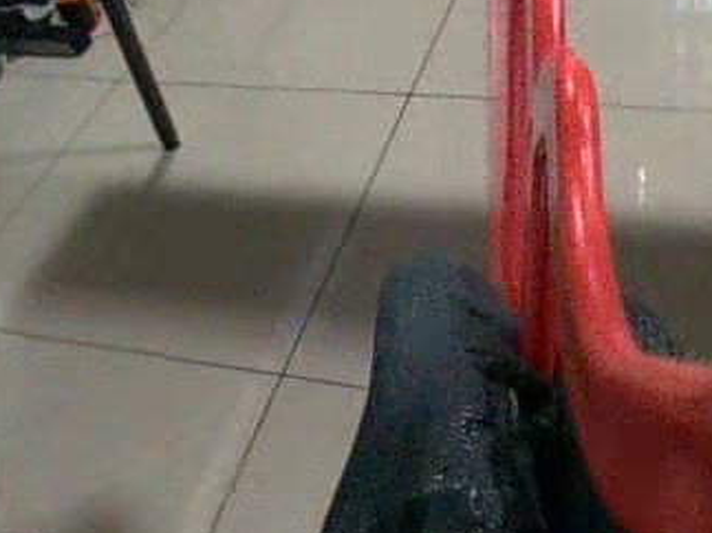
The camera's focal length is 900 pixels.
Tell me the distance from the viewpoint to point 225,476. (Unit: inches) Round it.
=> 41 in
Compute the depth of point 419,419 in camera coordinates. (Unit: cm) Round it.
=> 7 cm
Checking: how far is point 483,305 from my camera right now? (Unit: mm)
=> 81 mm
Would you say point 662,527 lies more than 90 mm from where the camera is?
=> No
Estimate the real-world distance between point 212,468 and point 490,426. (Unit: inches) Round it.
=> 40 in
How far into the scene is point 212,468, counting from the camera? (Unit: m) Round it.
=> 1.04 m
